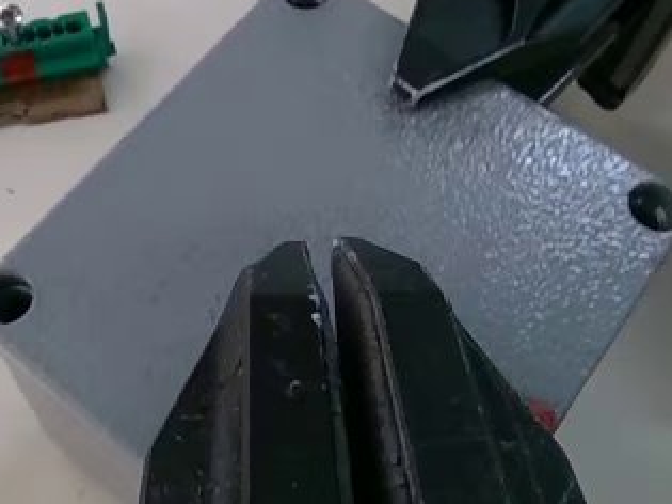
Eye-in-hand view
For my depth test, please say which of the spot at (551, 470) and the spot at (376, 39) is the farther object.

the spot at (376, 39)

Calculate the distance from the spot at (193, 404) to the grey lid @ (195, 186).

4.8 cm

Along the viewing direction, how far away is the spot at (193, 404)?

7.1 cm

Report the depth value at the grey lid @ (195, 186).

11.3 cm

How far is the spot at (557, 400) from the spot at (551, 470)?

3.8 cm

